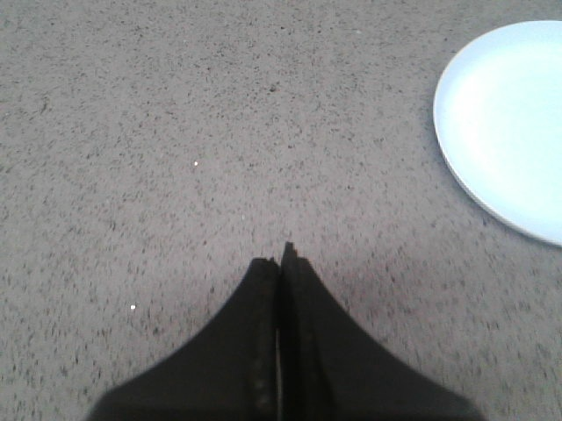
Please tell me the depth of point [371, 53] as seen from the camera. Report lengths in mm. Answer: 349
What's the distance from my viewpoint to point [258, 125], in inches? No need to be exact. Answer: 13
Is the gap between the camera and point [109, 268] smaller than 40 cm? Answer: Yep.
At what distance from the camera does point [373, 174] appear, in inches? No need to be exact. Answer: 12
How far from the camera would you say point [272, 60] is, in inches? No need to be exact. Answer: 14
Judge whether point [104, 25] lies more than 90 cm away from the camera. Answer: Nope.
